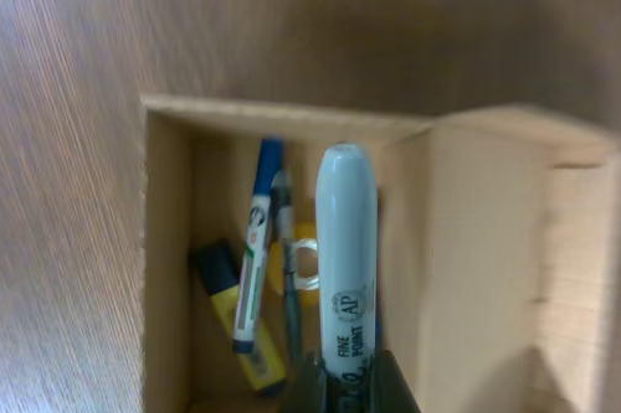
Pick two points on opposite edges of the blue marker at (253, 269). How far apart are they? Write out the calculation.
Physical span ≈ 14.1 cm
Endpoints: (241, 353), (272, 139)
Span in pixels = √((272 - 241)² + (353 - 139)²) = 216 px
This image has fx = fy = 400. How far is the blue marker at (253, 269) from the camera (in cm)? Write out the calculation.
Distance from the camera = focal length · physical span / span in pixels = 400 · 14.1 / 216 = 26.1 cm
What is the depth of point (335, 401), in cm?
8.3
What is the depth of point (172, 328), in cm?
22.6
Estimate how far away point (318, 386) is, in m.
0.074
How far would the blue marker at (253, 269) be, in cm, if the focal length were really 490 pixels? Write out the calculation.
Distance from the camera = focal length · physical span / span in pixels = 490 · 14.1 / 216 = 32.0 cm
